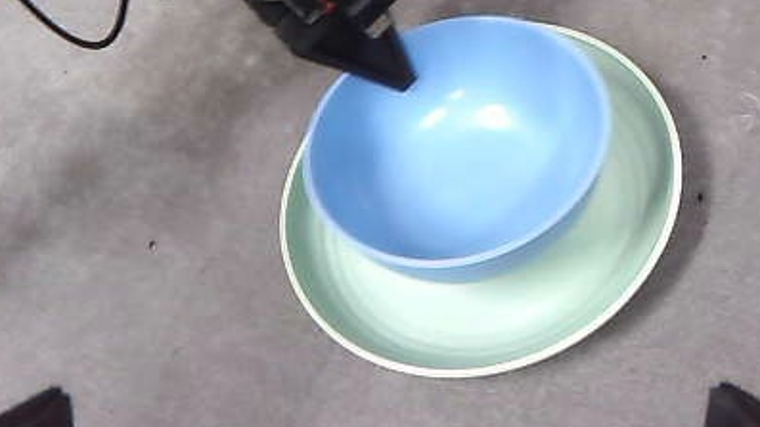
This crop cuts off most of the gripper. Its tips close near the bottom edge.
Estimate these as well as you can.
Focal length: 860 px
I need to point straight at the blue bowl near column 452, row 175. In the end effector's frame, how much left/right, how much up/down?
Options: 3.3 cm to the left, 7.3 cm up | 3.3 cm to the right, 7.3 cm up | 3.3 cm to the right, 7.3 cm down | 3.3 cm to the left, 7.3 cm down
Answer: 3.3 cm to the right, 7.3 cm down
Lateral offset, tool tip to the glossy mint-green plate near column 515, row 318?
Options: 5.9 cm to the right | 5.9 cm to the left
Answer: 5.9 cm to the right
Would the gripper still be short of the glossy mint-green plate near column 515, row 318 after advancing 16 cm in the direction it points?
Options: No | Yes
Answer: Yes
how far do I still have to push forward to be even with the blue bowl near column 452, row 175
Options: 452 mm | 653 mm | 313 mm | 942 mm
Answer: 313 mm
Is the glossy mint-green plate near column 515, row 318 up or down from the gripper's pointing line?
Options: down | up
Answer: down
